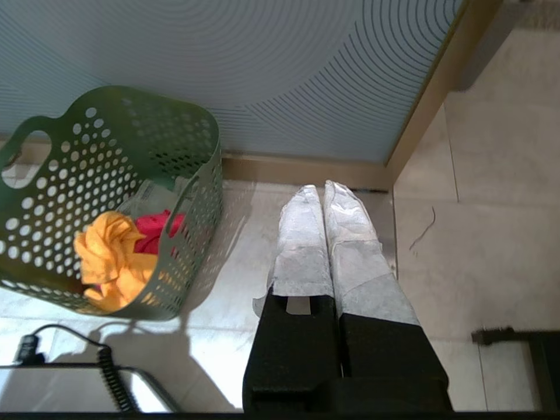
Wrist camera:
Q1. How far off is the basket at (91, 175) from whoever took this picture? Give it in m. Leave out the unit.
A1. 0.774

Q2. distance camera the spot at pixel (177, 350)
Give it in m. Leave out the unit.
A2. 0.813

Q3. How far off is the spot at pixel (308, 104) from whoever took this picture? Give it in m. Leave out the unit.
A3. 0.703

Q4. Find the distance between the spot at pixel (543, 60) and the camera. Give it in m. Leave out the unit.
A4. 1.178

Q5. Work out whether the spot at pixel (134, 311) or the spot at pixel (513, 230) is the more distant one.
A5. spot at pixel (513, 230)

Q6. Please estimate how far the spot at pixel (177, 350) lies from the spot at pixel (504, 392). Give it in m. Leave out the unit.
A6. 0.709

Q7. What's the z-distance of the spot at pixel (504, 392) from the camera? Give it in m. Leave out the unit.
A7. 0.782

